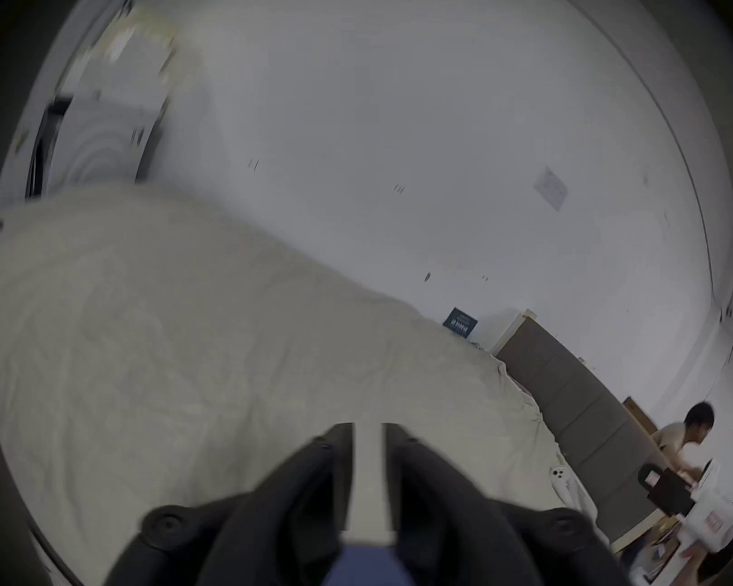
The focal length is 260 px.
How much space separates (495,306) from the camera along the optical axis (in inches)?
50.76

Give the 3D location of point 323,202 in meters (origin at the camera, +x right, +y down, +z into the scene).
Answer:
(-0.192, -0.406, 1.094)

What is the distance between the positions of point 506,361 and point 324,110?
148.2 cm

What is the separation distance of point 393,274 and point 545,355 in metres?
0.815

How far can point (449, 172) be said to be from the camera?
1.053m

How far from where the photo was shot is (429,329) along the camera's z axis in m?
1.066

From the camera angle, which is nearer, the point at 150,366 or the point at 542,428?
the point at 150,366

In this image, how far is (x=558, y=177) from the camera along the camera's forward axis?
103.7 cm

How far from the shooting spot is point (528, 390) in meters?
0.935

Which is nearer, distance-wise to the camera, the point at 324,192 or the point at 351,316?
the point at 351,316

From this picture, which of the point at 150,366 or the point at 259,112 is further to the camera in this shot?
the point at 259,112

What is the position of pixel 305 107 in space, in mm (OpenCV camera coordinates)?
(-271, -829, 934)

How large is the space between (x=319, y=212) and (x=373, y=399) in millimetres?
876

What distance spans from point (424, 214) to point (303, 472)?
1169mm

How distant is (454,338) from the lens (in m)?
1.152

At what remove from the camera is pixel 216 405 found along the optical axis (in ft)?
0.950

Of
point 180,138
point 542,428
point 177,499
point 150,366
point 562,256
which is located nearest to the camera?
point 177,499

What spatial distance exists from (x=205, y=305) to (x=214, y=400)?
222 mm

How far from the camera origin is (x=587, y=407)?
0.634m

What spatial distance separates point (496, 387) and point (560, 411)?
294 millimetres

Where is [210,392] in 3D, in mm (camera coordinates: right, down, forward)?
(-222, 136, 301)

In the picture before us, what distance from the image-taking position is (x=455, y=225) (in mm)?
1139

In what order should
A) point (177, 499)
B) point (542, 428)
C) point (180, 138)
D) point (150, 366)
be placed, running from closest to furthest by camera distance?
point (177, 499), point (150, 366), point (542, 428), point (180, 138)
